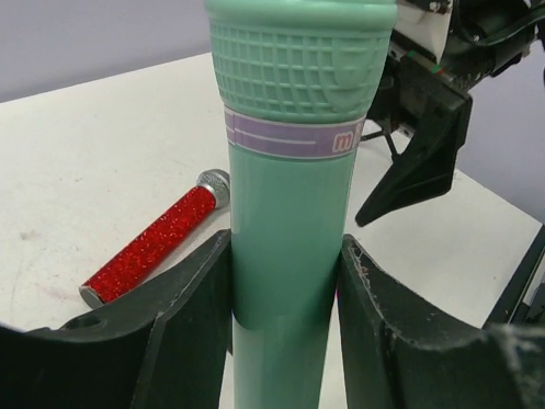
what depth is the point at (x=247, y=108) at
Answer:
About 98 mm from the camera.
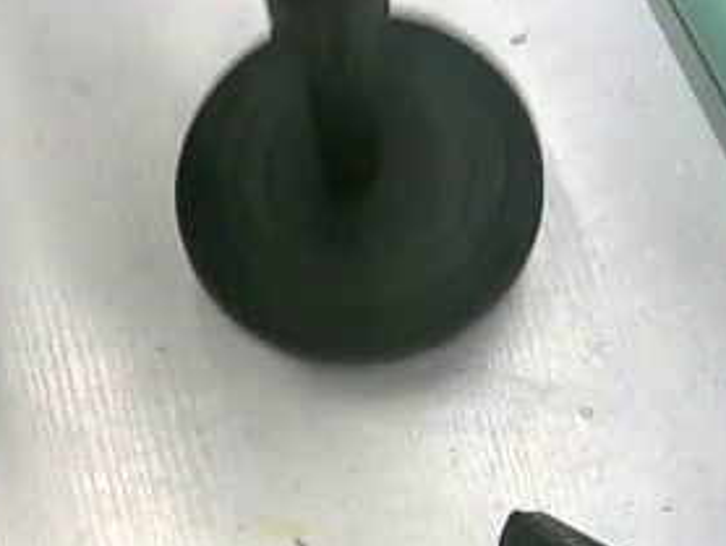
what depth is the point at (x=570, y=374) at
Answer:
About 343 mm from the camera.
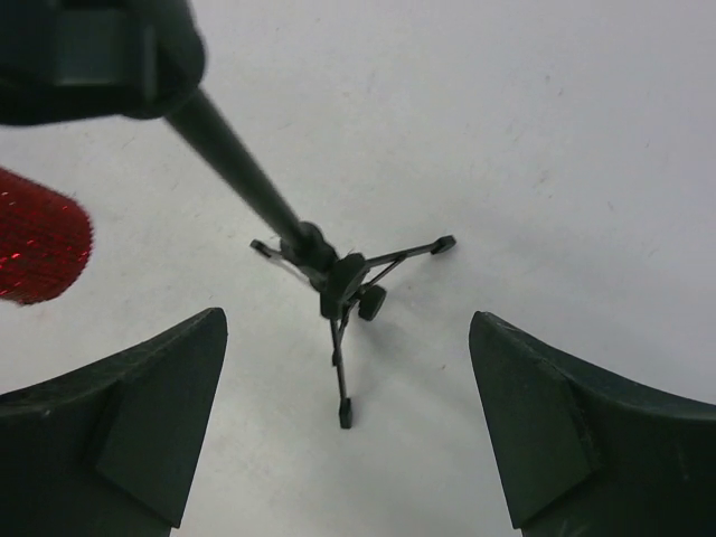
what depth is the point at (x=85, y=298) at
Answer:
About 368 mm from the camera.
